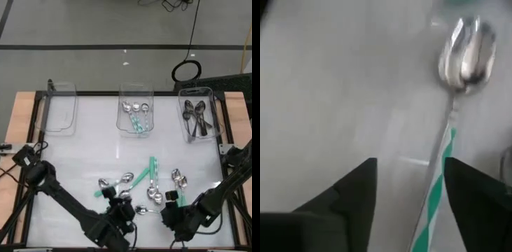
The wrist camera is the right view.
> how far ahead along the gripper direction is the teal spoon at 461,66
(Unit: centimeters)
5.8
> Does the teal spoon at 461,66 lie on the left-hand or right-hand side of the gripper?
right
